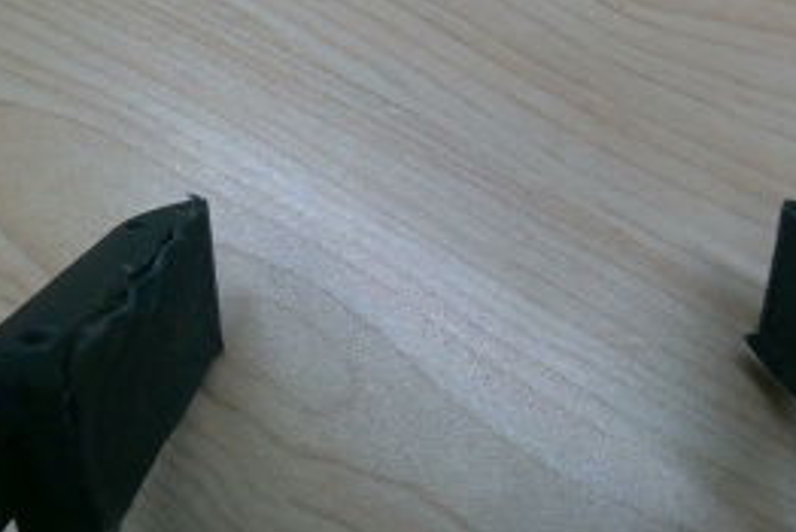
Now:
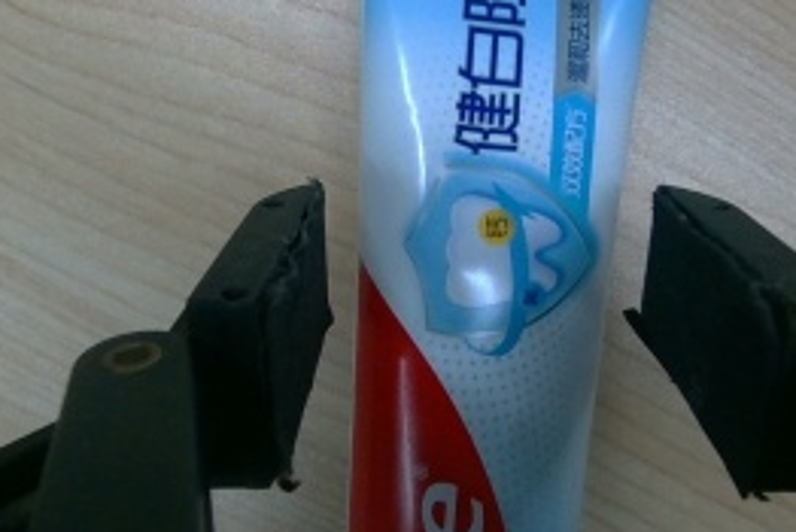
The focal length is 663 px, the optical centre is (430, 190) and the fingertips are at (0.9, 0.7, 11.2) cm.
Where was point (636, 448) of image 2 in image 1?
out of view
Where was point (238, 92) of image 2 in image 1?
out of view
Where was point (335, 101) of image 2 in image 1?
out of view
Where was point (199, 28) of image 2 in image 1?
out of view
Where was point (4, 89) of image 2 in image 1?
[614, 75]
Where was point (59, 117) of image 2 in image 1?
[673, 102]
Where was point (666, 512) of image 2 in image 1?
out of view
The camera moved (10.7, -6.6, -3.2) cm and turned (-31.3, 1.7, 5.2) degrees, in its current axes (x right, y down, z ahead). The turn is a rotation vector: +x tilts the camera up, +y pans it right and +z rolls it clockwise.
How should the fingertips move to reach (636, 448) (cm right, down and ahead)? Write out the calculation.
Same point in image 1: out of view, so can't triangulate
Depth by eye ≈ 12.9 cm
Right of the camera = (x - centre x) × depth / focal length = (636 - 430) × 12.9 / 663 = 4.0 cm
Down from the camera = (y - centre y) × depth / focal length = (448 - 190) × 12.9 / 663 = 5.0 cm
From the fingertips = (right, down, depth) - fingertips = (4.0, 5.0, 12.9) - (0.9, 0.7, 11.2) = (3.1, 4.3, 1.7) cm
Would closing now pinch that exact spot? no
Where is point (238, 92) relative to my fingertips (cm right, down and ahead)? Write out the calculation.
Same point in image 1: out of view, so can't triangulate
Depth by eye ≈ 12.6 cm
Right of the camera = (x - centre x) × depth / focal length = (238 - 430) × 12.6 / 663 = -3.6 cm
Down from the camera = (y - centre y) × depth / focal length = (92 - 190) × 12.6 / 663 = -1.9 cm
From the fingertips = (right, down, depth) - fingertips = (-3.6, -1.9, 12.6) - (0.9, 0.7, 11.2) = (-4.5, -2.6, 1.4) cm
Would closing now pinch that exact spot? no
